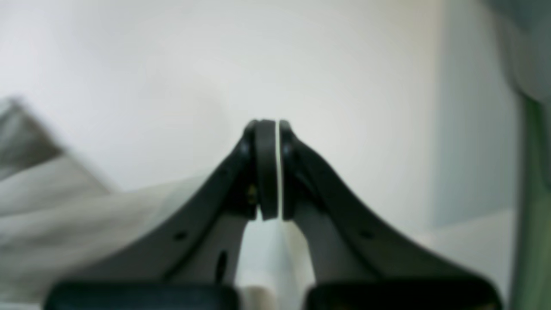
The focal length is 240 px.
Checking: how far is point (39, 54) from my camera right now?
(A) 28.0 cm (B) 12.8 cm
(B) 12.8 cm
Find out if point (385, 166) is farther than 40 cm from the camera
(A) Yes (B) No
(B) No
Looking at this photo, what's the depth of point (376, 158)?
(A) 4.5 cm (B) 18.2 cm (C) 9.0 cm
(B) 18.2 cm
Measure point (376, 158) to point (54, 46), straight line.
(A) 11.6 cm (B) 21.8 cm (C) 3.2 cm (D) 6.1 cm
(B) 21.8 cm
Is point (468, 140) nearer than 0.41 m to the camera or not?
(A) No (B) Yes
(B) Yes
